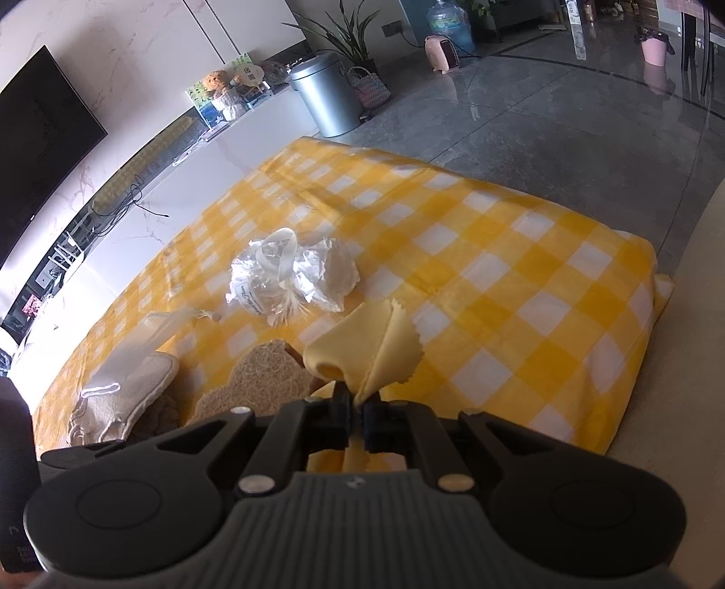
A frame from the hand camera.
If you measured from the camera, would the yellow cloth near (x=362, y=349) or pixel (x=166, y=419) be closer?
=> The yellow cloth near (x=362, y=349).
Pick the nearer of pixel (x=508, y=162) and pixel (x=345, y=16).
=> Pixel (x=508, y=162).
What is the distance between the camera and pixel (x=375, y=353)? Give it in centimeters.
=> 11.3 cm.
